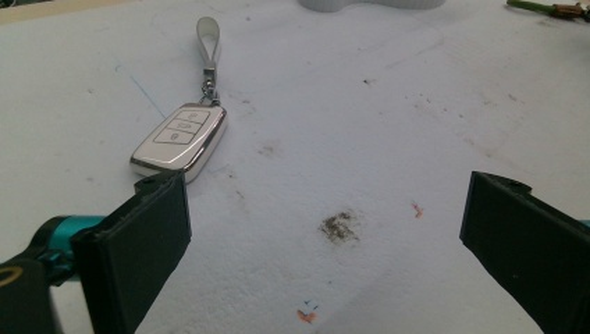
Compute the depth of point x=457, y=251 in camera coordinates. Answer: Looks like 18.1 cm.
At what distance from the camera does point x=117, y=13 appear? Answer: 31.4 cm, roughly.
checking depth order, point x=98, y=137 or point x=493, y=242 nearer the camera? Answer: That's point x=493, y=242.
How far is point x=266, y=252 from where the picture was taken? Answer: Maybe 16.8 cm.
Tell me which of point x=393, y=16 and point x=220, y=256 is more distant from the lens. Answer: Looks like point x=393, y=16.
